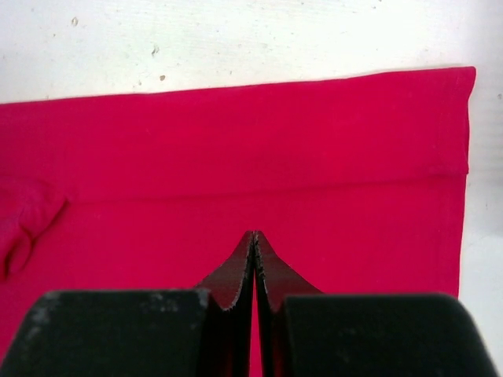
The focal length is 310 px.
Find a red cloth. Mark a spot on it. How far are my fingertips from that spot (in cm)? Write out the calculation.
Where the fingertips would meet: pixel (254, 230), depth ≈ 14.9 cm
Red cloth: pixel (348, 168), depth ≈ 30.0 cm
Forward = object depth − fingertip depth = 30.0 − 14.9 = 15.1 cm
Right of the fingertips ≈ 8.9 cm
Down from the fingertips ≈ -4.2 cm
Total distance = √(forward² + right² + down²) = √(15.1² + 8.9² + (-4.2)²) = 18.0 cm
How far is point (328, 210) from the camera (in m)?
0.306
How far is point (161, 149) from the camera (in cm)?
31.3
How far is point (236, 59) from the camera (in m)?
0.300
